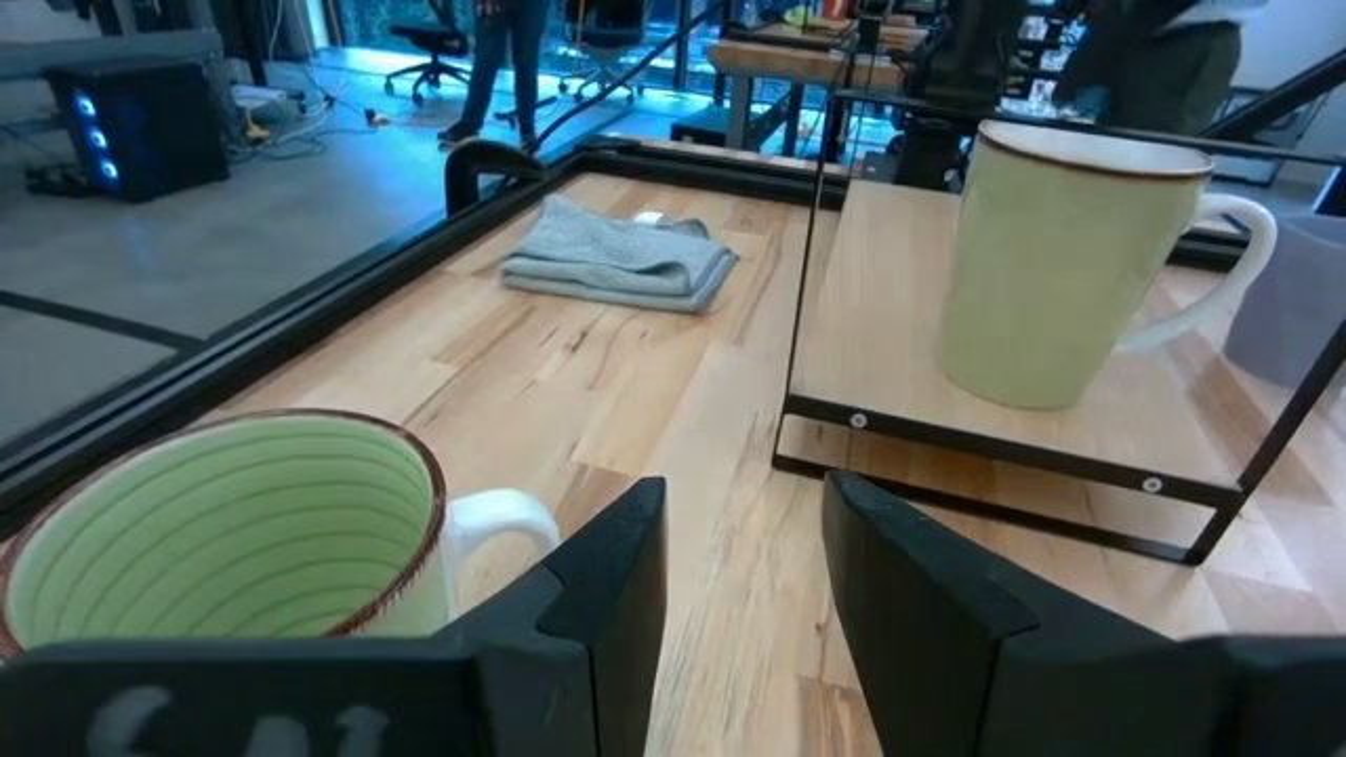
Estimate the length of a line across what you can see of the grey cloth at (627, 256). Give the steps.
Actual size ≈ 16.1 cm
Edges: (522, 239), (725, 273)
Size in the image = √((725 − 522)² + (273 − 239)²) = 206 px
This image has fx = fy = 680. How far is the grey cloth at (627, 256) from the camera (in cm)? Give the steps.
Depth = focal length × actual size / size in the image = 680 × 16.1 / 206 = 53.1 cm
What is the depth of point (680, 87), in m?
4.672
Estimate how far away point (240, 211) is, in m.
2.865
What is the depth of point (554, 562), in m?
0.074
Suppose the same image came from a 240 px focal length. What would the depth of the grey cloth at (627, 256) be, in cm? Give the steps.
Depth = focal length × actual size / size in the image = 240 × 16.1 / 206 = 18.8 cm
